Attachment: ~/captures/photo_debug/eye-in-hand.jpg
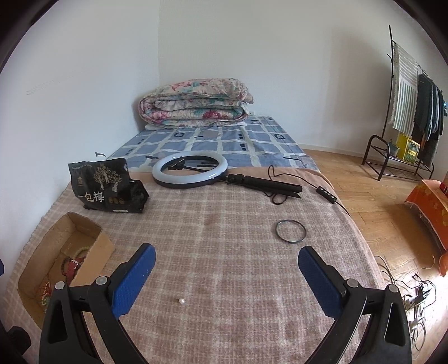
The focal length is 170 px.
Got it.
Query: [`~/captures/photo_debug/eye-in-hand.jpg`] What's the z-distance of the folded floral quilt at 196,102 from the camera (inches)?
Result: About 38.3 inches from the camera.
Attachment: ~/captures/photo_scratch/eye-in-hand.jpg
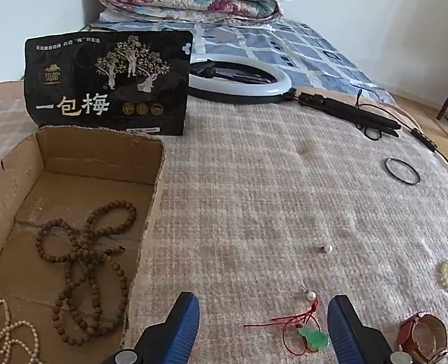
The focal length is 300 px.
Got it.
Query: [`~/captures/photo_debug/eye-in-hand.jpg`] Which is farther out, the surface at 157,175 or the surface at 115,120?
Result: the surface at 115,120
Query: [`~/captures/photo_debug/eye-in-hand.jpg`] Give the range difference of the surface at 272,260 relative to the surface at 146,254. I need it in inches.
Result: About 7.7 inches further away.
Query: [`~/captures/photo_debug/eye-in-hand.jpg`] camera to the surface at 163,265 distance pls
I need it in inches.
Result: Close to 11.2 inches.
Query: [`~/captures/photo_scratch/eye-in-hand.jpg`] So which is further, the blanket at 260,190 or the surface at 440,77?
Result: That's the surface at 440,77.
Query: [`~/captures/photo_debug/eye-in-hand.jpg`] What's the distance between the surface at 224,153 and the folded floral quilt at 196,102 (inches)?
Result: Straight line: 20.1 inches.
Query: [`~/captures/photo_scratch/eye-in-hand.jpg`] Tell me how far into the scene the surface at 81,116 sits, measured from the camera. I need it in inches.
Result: About 15.0 inches.
